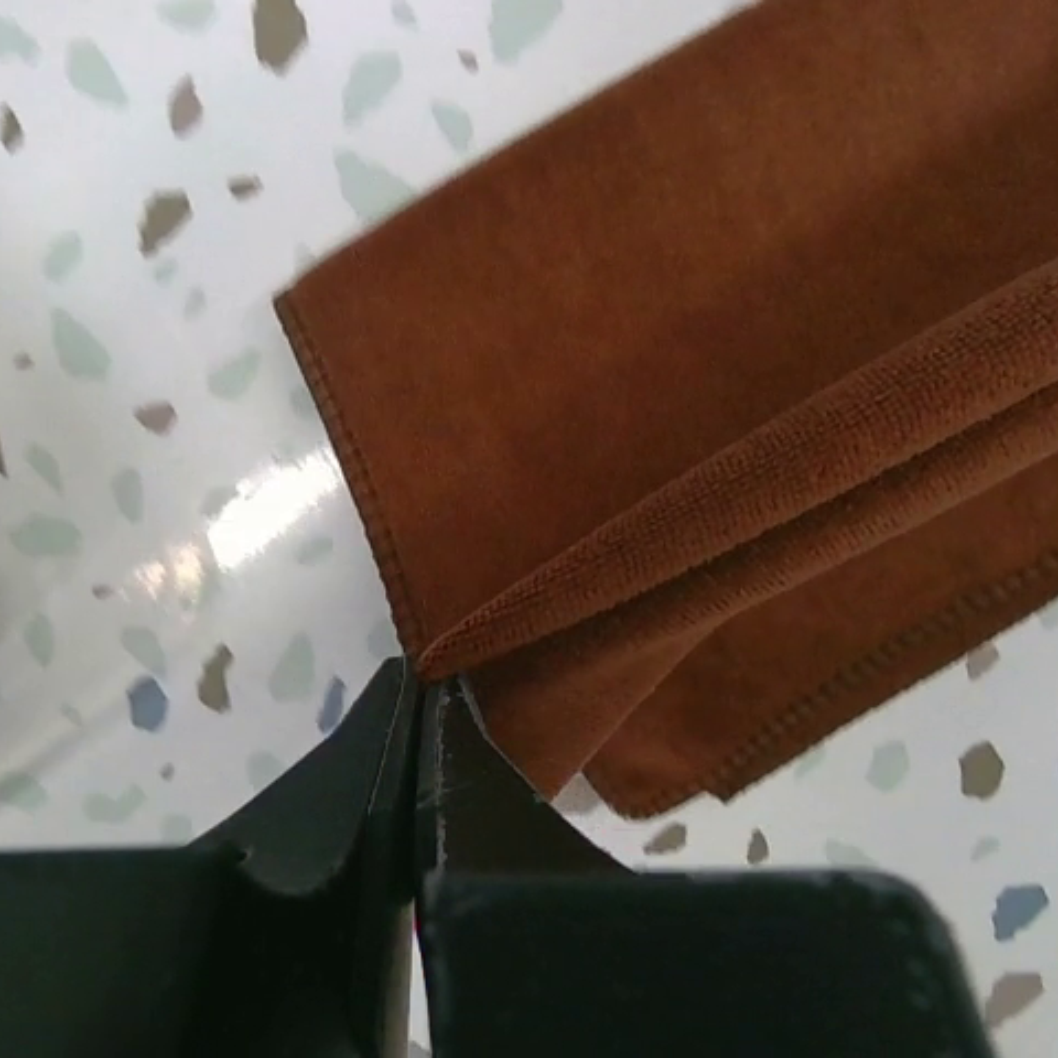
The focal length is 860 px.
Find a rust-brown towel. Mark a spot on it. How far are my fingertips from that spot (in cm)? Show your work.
Where the fingertips would meet: at (422, 678), depth ≈ 14.8 cm
Rust-brown towel: at (737, 397), depth ≈ 20.2 cm
Ahead = object depth − fingertip depth = 20.2 − 14.8 = 5.4 cm
Right of the fingertips ≈ 7.1 cm
Down from the fingertips ≈ -5.7 cm
Total distance = √(ahead² + right² + down²) = √(5.4² + 7.1² + (-5.7)²) = 10.6 cm
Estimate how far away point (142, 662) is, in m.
0.24
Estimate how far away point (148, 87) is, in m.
0.22
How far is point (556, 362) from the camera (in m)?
0.21
